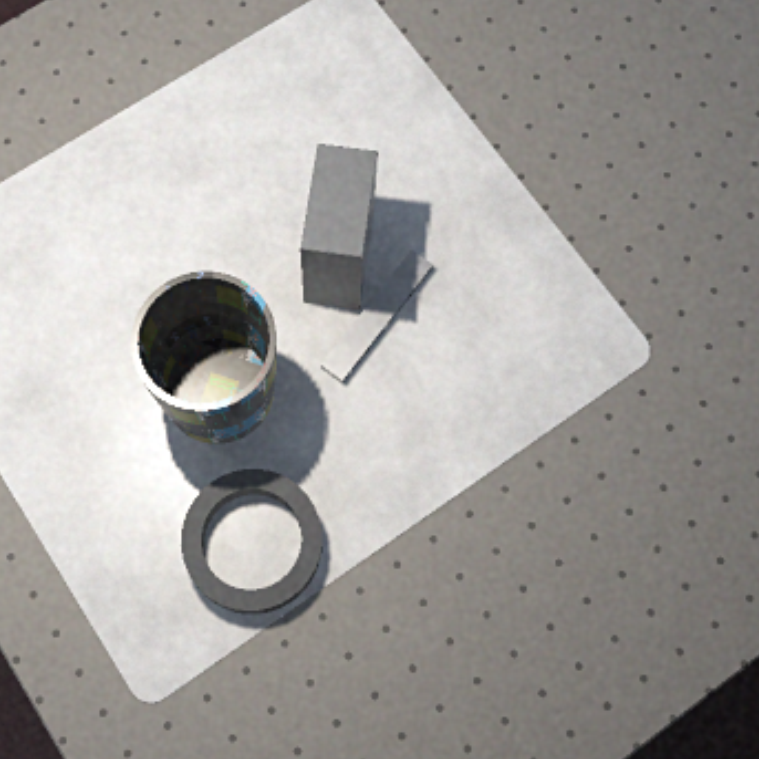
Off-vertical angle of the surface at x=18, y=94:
90 degrees
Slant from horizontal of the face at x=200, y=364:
0 degrees
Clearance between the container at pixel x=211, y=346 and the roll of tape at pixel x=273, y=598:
1.1 in
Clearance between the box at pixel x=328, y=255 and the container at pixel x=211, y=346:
1.9 in
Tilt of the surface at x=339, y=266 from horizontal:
90 degrees
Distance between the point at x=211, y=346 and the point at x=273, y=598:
8.2 in
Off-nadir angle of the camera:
16 degrees
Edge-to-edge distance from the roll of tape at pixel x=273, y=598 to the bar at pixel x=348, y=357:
3.6 in
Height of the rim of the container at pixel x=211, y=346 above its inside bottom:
4.9 in
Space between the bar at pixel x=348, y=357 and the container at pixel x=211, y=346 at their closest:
1.5 in
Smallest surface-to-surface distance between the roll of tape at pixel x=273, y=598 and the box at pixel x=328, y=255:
5.8 in
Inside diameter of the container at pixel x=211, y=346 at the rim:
3.7 in
